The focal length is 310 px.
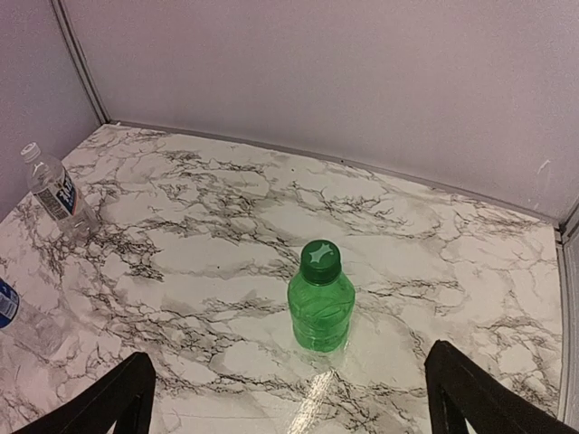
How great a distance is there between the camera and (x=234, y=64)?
520mm

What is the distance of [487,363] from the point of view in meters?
0.28

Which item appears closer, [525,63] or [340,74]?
[525,63]

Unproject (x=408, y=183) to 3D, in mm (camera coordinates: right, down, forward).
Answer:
(212, -51, 494)

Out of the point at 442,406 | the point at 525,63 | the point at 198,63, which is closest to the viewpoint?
the point at 442,406

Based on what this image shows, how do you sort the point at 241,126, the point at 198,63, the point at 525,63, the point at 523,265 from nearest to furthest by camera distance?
1. the point at 525,63
2. the point at 523,265
3. the point at 198,63
4. the point at 241,126

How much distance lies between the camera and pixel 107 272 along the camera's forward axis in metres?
0.43

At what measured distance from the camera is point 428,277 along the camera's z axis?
0.38m

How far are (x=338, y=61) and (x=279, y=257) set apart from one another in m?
0.31

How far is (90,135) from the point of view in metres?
0.81

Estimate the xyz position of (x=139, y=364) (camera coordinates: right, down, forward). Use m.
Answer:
(-0.045, 0.047, 0.084)

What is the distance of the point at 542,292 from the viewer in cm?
32.6

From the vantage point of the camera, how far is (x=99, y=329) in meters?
0.36

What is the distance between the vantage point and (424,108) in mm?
425

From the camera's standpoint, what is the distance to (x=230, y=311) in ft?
1.23

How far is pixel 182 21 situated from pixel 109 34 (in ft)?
0.83

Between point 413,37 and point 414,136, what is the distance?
166 millimetres

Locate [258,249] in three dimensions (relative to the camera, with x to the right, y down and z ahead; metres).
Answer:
(-0.033, 0.048, 0.436)

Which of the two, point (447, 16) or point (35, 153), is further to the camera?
point (35, 153)

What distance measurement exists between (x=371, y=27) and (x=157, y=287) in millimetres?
474

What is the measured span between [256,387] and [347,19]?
1.605 feet

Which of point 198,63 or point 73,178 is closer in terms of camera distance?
point 198,63

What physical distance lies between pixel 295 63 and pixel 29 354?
630 mm
